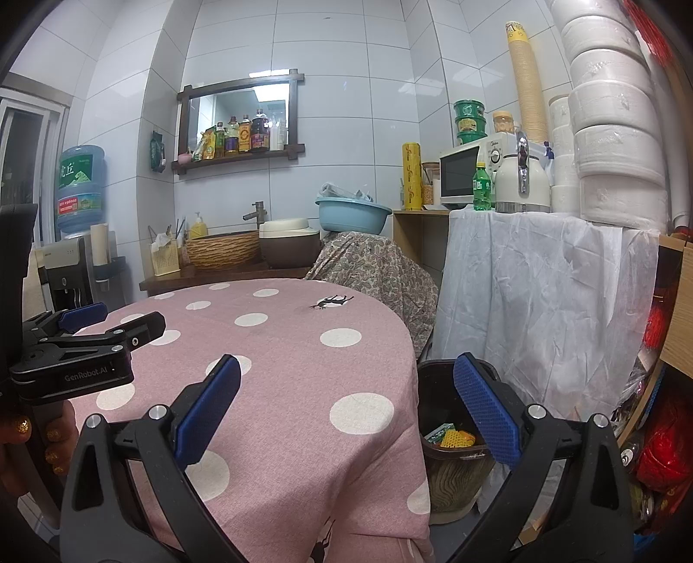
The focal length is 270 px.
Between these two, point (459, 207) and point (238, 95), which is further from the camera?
point (238, 95)

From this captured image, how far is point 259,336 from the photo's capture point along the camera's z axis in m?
0.447

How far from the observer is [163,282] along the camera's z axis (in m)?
0.944

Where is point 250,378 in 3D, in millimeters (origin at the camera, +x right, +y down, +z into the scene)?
(-130, 132, 323)

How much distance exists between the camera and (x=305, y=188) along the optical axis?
1390 millimetres

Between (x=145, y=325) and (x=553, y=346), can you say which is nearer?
(x=145, y=325)

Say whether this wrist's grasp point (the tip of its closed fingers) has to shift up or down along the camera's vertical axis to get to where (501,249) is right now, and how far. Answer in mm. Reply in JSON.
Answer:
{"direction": "up", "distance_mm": 118}

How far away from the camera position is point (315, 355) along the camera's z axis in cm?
38.6

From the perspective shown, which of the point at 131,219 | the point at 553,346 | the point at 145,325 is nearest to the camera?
the point at 145,325

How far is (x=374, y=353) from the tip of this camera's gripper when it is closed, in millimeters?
269

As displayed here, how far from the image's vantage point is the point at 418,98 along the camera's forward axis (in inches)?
51.98

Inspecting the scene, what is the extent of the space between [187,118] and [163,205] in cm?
55.3

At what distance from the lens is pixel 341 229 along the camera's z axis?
1.114m

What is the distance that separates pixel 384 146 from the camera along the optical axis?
55.08 inches

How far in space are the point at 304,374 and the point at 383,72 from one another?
1.722m

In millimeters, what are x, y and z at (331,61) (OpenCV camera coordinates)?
(-97, -1327, 1215)

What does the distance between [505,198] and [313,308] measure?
1.889ft

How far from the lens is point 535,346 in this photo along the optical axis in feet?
1.456

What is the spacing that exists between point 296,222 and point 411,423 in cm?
85.6

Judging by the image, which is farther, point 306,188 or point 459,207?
point 306,188

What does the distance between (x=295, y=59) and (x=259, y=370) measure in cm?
169.4

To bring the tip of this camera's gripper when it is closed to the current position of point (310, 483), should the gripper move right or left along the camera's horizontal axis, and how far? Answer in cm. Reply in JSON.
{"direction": "left", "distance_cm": 3.2}

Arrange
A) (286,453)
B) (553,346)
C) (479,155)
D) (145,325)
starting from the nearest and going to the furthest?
1. (145,325)
2. (286,453)
3. (553,346)
4. (479,155)

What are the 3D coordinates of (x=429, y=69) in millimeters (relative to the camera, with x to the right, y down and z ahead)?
(463, -1199, 1109)

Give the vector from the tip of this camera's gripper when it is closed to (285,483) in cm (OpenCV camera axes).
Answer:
(-5.3, 13.2, 4.1)

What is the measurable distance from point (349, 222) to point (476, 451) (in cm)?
94.1

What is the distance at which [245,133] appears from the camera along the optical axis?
118.1 centimetres
